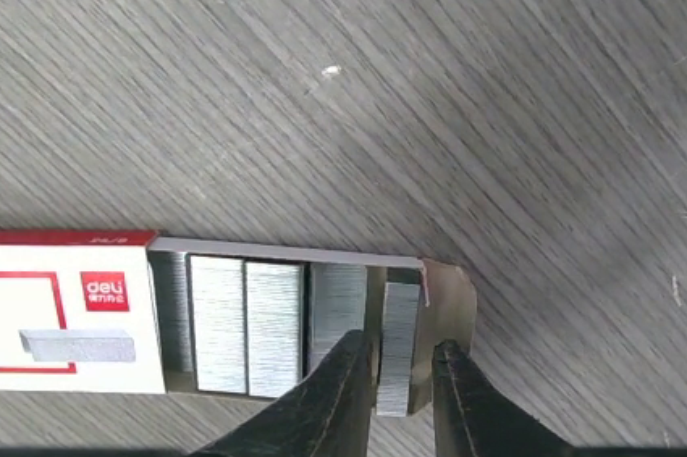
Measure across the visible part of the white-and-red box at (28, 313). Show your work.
Physical size ~ 3.9 cm
Opposite edges: (28, 231), (28, 389)
Size in pixels = 389 - 231 = 158 px
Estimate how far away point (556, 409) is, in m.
0.167
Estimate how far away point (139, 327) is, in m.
0.147
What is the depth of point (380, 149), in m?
0.142
